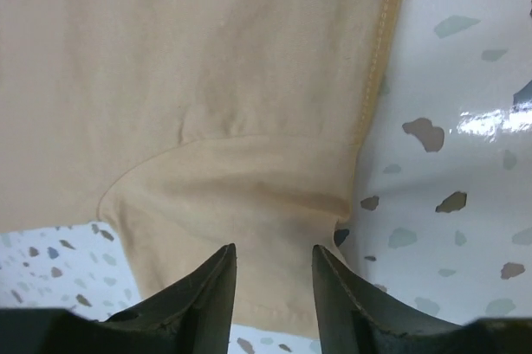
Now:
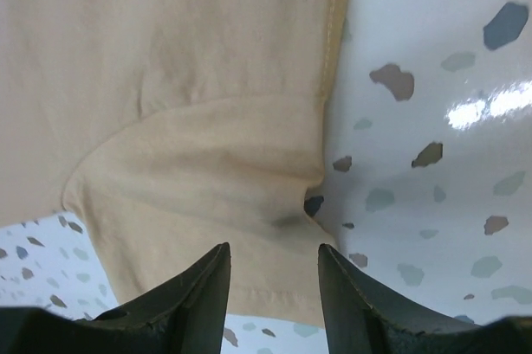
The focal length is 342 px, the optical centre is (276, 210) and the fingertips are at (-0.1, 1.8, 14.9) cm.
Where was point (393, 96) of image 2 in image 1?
[423, 147]
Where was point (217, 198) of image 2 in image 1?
[247, 223]
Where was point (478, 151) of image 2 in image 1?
[500, 202]
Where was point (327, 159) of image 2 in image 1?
[355, 198]
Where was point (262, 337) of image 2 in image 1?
[278, 351]
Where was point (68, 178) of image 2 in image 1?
[105, 192]
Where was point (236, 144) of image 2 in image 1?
[270, 178]
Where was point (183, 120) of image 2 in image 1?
[220, 151]
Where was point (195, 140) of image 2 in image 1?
[231, 170]
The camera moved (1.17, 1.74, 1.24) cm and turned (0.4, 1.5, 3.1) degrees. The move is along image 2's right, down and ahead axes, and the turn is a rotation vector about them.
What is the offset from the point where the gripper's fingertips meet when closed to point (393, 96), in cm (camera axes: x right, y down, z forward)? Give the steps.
Match in image 1: (423, 147)
Lens distortion: small
With the camera's turn undone = (423, 147) rotated by (-0.4, -1.5, -3.1) degrees = (409, 143)
Disparity in y = 143 − 96 = 47 px
Pixels from centre = 143 − 210 = -67 px
Depth = (focal length × move down − pixels from centre × move ahead) ÷ disparity = (342 × 1.74 − (-67) × 1.24) ÷ 47 = (595.08 − (-83.08)) ÷ 47 = 678.16 ÷ 47 = 14.4 cm
Right of the camera = (x − centre x) × depth ÷ focal length = (393 − 276) × 14.4 ÷ 342 = 4.9 cm
Down from the camera = (y − centre y) × depth ÷ focal length = (96 − 210) × 14.4 ÷ 342 = -4.8 cm
From the fingertips = (right, down, depth) − fingertips = (4.9, -4.8, 14.4) − (-0.1, 1.8, 14.9) = (5.0, -6.6, -0.5) cm
Would closing now pinch that exact spot? no
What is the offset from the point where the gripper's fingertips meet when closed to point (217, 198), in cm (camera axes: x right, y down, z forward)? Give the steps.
Match in image 1: (247, 223)
Lens distortion: small
With the camera's turn undone = (247, 223) rotated by (-0.4, -1.5, -3.1) degrees = (239, 227)
Disparity in y = 227 − 198 = 29 px
Pixels from centre = 227 − 210 = 17 px
Depth = (focal length × move down − pixels from centre × move ahead) ÷ disparity = (342 × 1.74 − 17 × 1.24) ÷ 29 = (595.08 − 21.08) ÷ 29 = 574 ÷ 29 = 19.8 cm
Right of the camera = (x − centre x) × depth ÷ focal length = (217 − 276) × 19.8 ÷ 342 = -3.4 cm
Down from the camera = (y − centre y) × depth ÷ focal length = (198 − 210) × 19.8 ÷ 342 = -0.7 cm
From the fingertips = (right, down, depth) − fingertips = (-3.4, -0.7, 19.8) − (-0.1, 1.8, 14.9) = (-3.3, -2.5, 4.9) cm
Would closing now pinch that exact spot? no
